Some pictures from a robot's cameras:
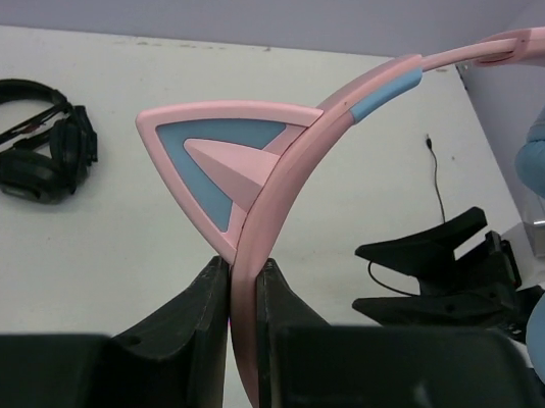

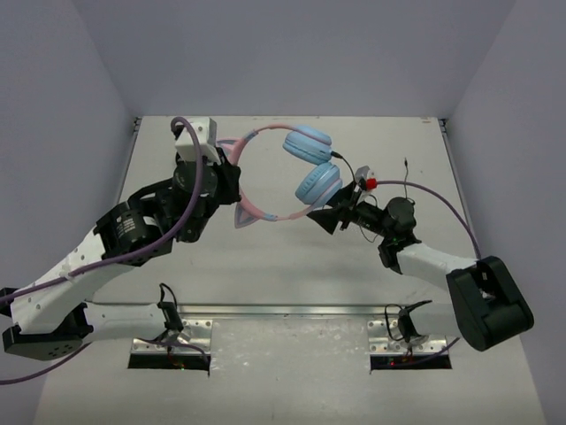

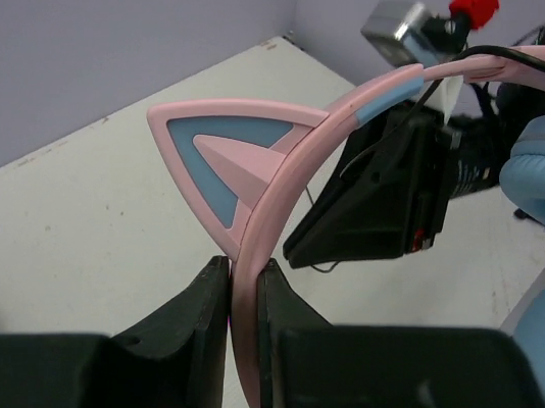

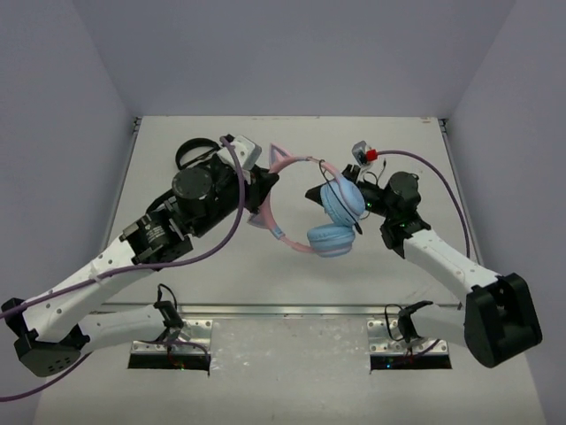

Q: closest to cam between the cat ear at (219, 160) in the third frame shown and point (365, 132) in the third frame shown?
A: cat ear at (219, 160) in the third frame shown
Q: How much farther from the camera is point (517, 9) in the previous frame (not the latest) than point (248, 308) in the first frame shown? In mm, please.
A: 486
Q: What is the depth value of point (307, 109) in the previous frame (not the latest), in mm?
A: 119
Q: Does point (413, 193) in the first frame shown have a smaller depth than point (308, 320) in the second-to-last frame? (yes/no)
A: No
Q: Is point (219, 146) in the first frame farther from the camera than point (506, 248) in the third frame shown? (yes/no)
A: No
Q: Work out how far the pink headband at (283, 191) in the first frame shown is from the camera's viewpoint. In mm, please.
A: 121
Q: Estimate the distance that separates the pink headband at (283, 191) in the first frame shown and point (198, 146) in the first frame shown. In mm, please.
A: 29
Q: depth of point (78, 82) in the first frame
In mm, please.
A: 624
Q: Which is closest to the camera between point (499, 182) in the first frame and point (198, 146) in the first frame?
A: point (198, 146) in the first frame
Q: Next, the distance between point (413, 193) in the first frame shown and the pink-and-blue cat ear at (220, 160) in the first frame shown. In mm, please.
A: 659
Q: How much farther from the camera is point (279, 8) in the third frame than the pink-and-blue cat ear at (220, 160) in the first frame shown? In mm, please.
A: 762
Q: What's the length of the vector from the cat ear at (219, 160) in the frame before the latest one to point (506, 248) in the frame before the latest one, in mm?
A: 635
